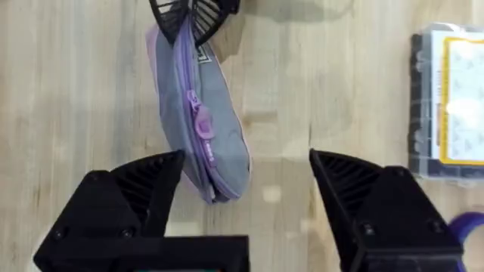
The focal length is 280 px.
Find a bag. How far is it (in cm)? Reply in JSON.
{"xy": [200, 123], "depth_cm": 25.6}
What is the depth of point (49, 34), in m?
0.342
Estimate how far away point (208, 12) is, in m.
0.273
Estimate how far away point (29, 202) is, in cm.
34.0
